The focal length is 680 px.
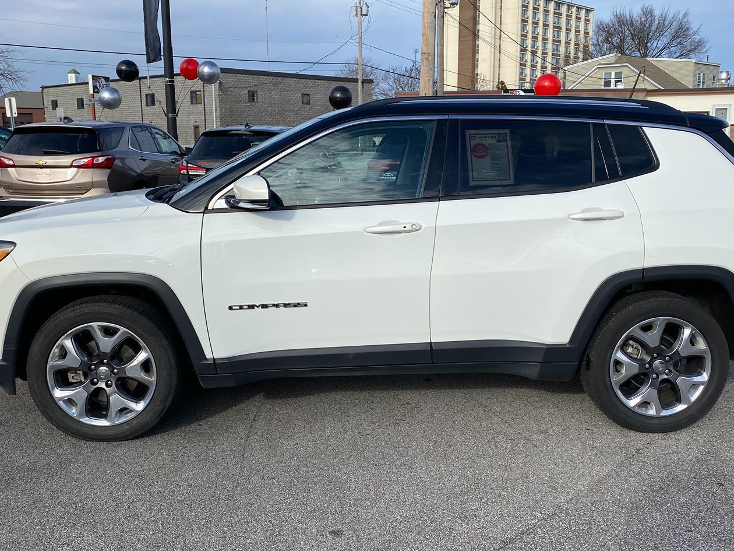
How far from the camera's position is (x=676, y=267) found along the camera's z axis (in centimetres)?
361

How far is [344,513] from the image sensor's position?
3.03 m

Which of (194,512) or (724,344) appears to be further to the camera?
(724,344)

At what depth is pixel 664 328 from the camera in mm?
3723

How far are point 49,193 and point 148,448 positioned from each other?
7023mm

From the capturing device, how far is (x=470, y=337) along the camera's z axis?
3672 mm

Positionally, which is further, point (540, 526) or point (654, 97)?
point (654, 97)

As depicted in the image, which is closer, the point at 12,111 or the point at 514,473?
the point at 514,473

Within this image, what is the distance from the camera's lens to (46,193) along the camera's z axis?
9.56 meters

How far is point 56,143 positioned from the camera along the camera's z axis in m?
9.63

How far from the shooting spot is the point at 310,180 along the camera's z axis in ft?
11.9

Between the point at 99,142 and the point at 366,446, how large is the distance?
7617mm

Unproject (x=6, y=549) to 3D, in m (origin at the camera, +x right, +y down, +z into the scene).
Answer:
(-1.46, 1.11, 2.81)

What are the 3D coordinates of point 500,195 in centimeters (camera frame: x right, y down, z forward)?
(70, -42, 359)

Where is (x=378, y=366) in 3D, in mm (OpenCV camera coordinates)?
(62, 490, 3702)

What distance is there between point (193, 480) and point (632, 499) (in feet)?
6.76

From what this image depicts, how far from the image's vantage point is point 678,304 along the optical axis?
365 cm

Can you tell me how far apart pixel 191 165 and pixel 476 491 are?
795 cm

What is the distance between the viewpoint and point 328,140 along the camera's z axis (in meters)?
3.64

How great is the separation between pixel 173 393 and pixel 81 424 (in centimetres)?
51

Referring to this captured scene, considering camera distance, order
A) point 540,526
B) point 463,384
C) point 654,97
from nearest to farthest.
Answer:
point 540,526
point 463,384
point 654,97

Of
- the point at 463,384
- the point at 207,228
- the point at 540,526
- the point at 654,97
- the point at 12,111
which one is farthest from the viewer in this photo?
the point at 654,97

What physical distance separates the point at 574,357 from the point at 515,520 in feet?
3.53
